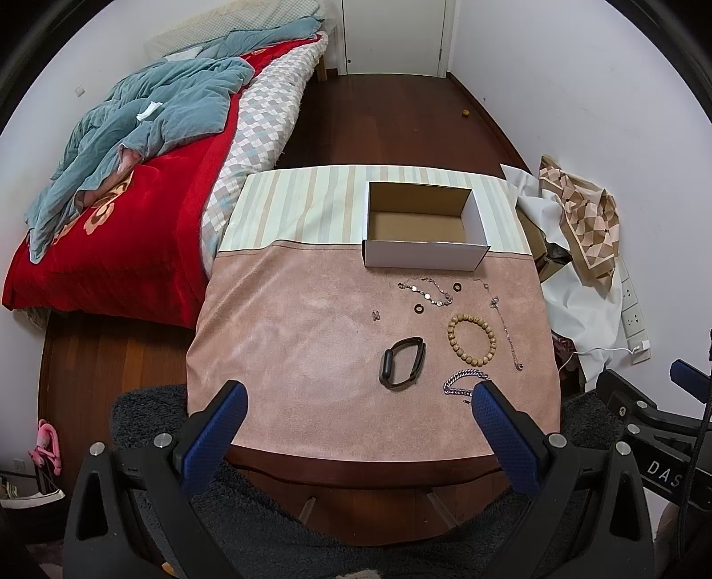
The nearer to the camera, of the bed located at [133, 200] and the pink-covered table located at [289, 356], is the pink-covered table.
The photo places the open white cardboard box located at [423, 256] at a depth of 38.7 cm.
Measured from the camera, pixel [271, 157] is 59.0 cm away.
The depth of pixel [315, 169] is 52.4 cm.
